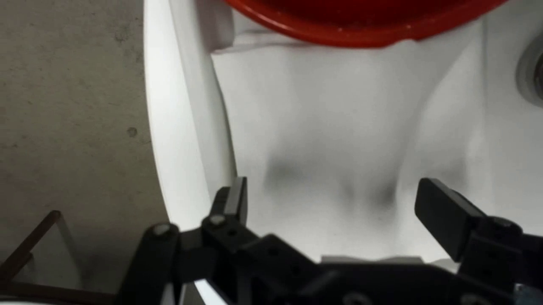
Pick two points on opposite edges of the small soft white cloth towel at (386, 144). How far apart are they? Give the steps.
Physical span ≈ 14.5 cm
Edges: (234, 152), (485, 139)
Apparent span = sqrt((485 - 234)^2 + (152 - 139)^2) = 251 px
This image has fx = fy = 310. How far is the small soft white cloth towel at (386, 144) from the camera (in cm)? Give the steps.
Distance from the camera = focal length * physical span / apparent span = 310 * 14.5 / 251 = 17.9 cm
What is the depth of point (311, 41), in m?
0.116
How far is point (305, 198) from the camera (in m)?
0.195
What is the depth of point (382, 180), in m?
0.183
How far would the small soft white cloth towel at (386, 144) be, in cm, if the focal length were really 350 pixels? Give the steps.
Distance from the camera = focal length * physical span / apparent span = 350 * 14.5 / 251 = 20.2 cm
